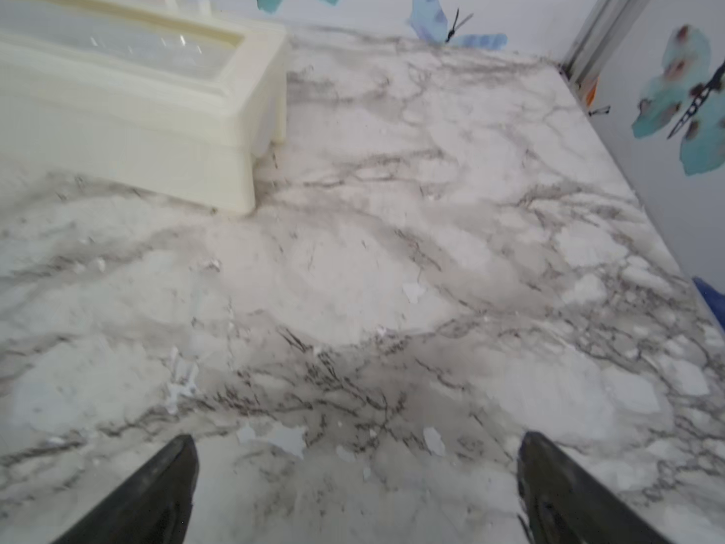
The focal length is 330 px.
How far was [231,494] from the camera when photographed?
5.65 inches

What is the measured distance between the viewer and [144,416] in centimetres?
15.2

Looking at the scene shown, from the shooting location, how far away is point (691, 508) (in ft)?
0.573

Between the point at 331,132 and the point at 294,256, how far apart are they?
0.121m

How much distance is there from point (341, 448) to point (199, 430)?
0.218 ft

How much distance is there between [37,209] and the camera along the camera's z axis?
0.641 feet

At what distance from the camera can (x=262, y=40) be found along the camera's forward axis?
19.0 centimetres

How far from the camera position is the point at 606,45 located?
418mm

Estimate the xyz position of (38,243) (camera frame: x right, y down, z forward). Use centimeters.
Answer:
(-18.9, -1.5, 18.5)

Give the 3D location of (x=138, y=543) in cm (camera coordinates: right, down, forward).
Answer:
(-4.9, 5.5, 7.1)

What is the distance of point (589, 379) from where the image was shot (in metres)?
0.201

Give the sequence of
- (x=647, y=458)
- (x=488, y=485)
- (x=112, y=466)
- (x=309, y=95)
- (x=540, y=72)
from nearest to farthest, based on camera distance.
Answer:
(x=112, y=466), (x=488, y=485), (x=647, y=458), (x=309, y=95), (x=540, y=72)

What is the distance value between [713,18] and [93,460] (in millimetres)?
585

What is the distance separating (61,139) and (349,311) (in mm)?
206

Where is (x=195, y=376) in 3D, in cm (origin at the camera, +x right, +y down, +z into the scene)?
(-8.4, 4.9, 16.4)

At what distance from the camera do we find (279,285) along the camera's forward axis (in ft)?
0.647

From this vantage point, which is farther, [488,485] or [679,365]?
[679,365]

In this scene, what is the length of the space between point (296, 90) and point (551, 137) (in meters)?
0.247

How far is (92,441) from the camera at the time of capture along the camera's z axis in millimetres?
143

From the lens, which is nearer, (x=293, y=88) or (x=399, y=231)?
(x=399, y=231)

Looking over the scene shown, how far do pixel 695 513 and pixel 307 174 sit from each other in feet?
0.930

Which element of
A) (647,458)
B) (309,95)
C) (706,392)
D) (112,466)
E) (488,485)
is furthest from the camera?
(309,95)
